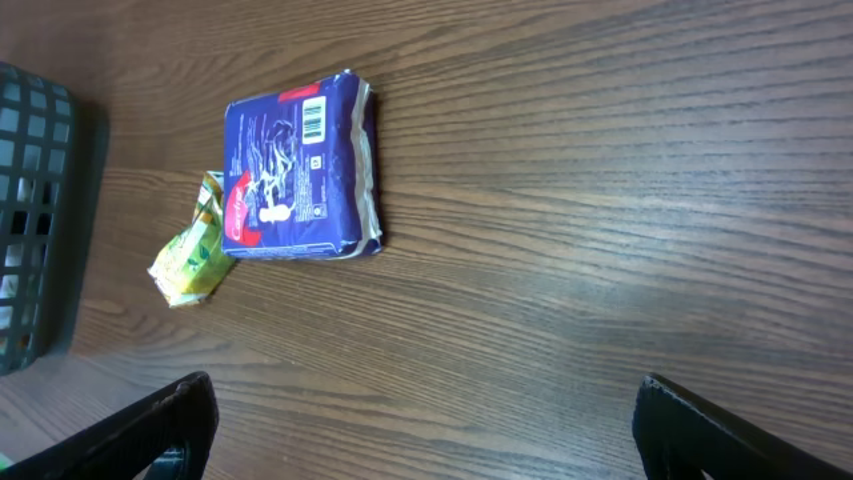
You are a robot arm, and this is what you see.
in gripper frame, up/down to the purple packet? Up: 0.5 inches.
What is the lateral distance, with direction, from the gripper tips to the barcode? Left: 3.0 inches.
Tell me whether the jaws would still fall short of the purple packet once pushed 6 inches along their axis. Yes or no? Yes.
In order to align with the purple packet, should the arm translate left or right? Left.
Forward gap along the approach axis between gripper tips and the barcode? Approx. 9.5 inches.
